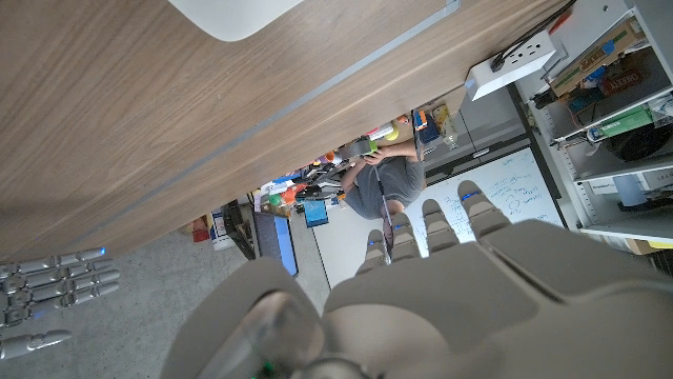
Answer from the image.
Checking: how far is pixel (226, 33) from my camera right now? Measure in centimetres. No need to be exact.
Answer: Maybe 22 cm.
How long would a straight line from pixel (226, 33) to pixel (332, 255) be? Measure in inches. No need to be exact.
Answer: It comes to 97 in.
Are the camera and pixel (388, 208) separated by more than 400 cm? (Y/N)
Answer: N
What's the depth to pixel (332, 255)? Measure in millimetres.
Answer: I'd say 2590 mm.
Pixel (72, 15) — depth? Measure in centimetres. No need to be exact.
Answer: The depth is 19 cm.
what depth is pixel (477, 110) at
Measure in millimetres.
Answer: 2030 mm, roughly.
